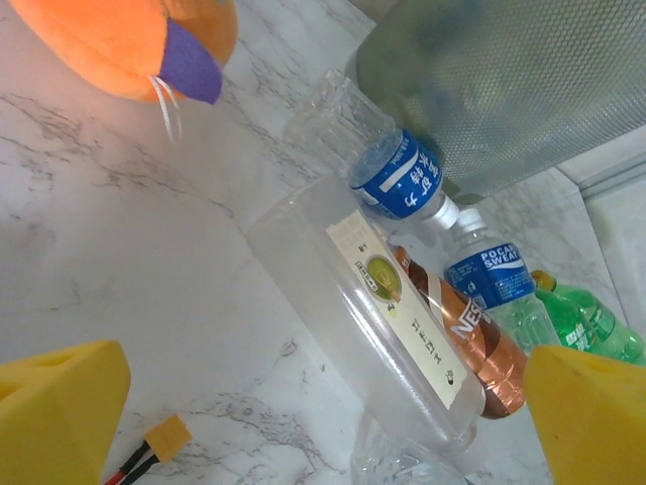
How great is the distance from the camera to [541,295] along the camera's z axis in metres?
0.383

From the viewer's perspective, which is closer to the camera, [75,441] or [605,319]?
[75,441]

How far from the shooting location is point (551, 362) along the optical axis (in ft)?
0.279

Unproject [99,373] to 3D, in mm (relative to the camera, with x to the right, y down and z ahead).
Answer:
(-48, 29, 85)

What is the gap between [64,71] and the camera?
8.73 inches

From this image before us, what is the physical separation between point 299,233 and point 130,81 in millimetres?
113

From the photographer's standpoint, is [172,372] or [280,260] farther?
[280,260]

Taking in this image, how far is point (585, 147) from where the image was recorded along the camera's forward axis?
0.327 meters

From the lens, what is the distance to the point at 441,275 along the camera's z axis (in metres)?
0.367

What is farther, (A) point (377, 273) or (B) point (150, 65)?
(A) point (377, 273)

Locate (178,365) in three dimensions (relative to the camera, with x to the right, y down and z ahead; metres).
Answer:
(-0.072, 0.063, 0.198)

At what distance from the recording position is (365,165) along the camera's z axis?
30.5 centimetres

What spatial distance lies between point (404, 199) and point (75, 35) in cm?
22.5

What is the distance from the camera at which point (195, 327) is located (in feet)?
0.692

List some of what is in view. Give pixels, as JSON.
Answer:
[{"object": "clear labelled bottle", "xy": [394, 323]}]

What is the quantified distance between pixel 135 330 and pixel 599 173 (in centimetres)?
86.8

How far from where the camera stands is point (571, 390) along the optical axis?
78mm

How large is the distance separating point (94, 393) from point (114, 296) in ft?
0.399
